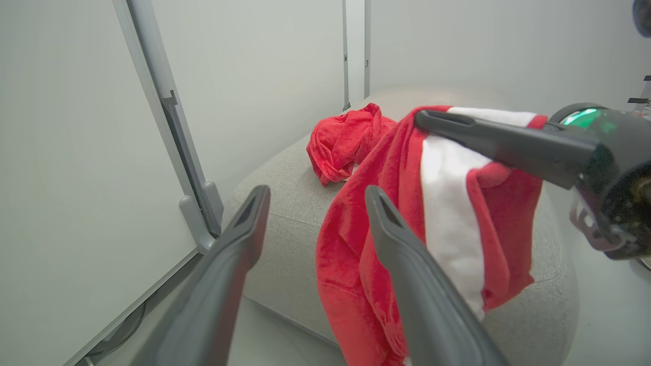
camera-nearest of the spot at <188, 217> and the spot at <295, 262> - the spot at <295, 262>
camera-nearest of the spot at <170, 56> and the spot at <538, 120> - the spot at <538, 120>
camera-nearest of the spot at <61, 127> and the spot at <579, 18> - the spot at <61, 127>
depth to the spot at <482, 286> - 10.3 cm
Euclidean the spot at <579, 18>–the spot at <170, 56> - 133.4 cm
